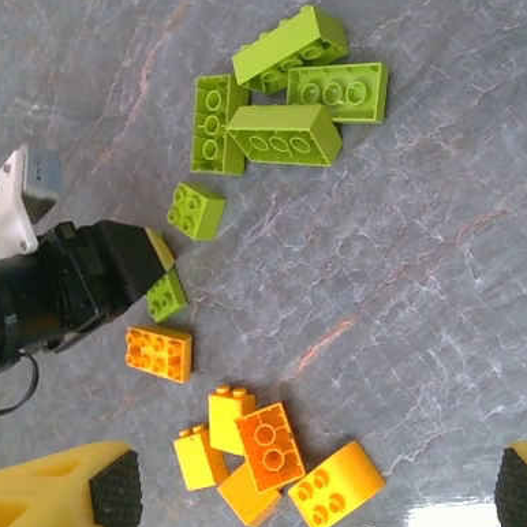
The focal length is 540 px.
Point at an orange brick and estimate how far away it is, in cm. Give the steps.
Location: (275, 460)
Endpoints: (257, 411), (282, 483)
Apparent size = √((282 − 257)² + (483 − 411)²) = 76 px
Actual size ≈ 4.7 cm
Distance = focal length × actual size / apparent size = 540 × 4.7 / 76 = 33.4 cm
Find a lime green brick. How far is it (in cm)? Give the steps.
Location: (311, 37)
Endpoints: (236, 79), (339, 22)
Apparent size = √((339 − 236)² + (79 − 22)²) = 118 px
Actual size ≈ 7.0 cm
Distance = focal length × actual size / apparent size = 540 × 7.0 / 118 = 32.0 cm
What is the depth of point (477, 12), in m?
0.273
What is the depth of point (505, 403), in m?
0.275
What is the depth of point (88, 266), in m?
0.326
